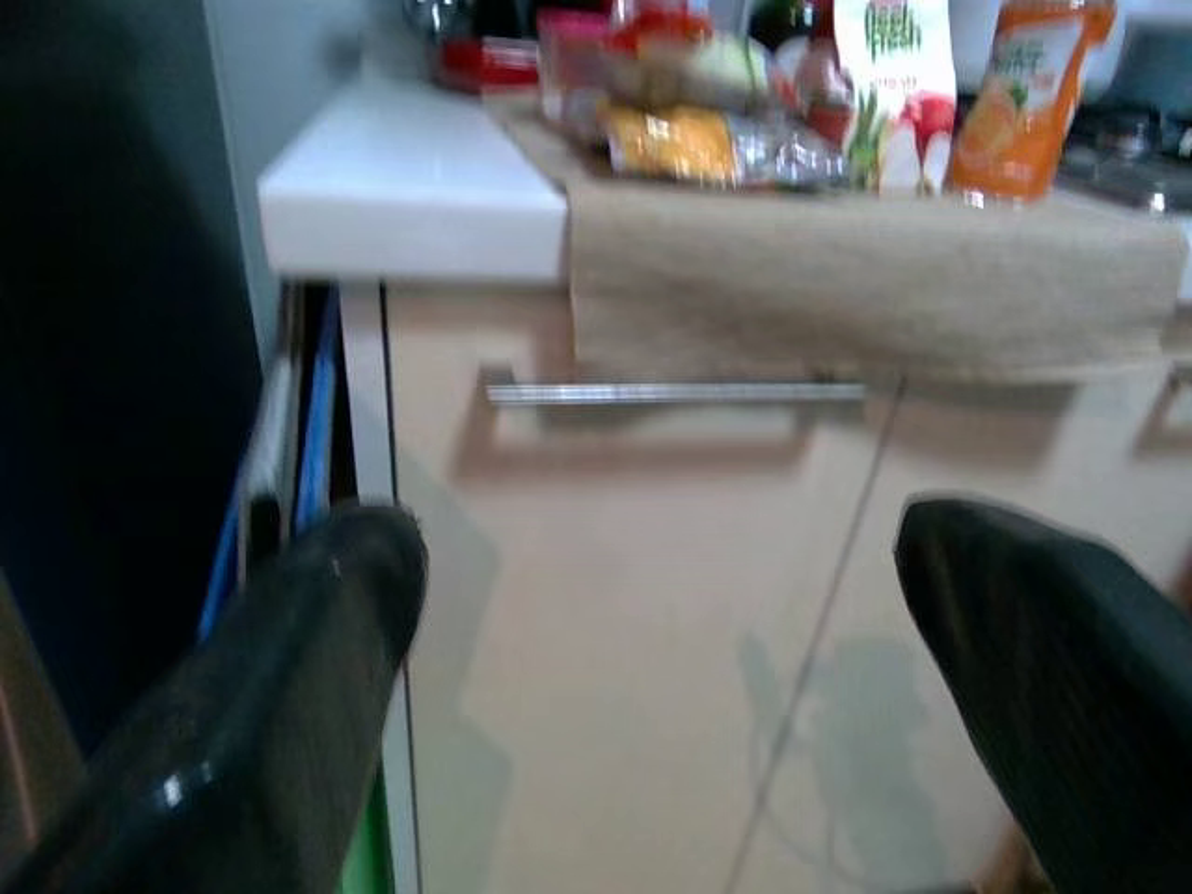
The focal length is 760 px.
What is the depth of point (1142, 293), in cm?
43.7
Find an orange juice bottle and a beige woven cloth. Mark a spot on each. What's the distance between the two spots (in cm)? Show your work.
Orange juice bottle: at (1008, 148), depth ≈ 42.9 cm
Beige woven cloth: at (697, 284), depth ≈ 38.0 cm
Gap across the image ≈ 20.4 cm
Depth gap = 42.9 − 38.0 = 4.9 cm
Straight-line distance = √(gap across the image² + depth gap²) = √(20.4² + 4.9²) = 21.0 cm
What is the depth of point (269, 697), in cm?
6.1
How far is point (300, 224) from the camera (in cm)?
32.9
